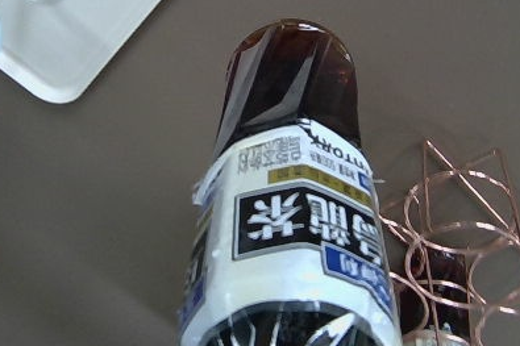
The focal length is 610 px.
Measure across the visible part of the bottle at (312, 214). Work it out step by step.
Actual size ≈ 6.0 cm
Opposite edges: (196, 234), (377, 204)
Size in pixels = sqrt((377 - 196)^2 + (234 - 204)^2) = 183 px
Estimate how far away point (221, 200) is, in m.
0.200
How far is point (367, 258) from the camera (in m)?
0.171
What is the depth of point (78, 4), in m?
0.528
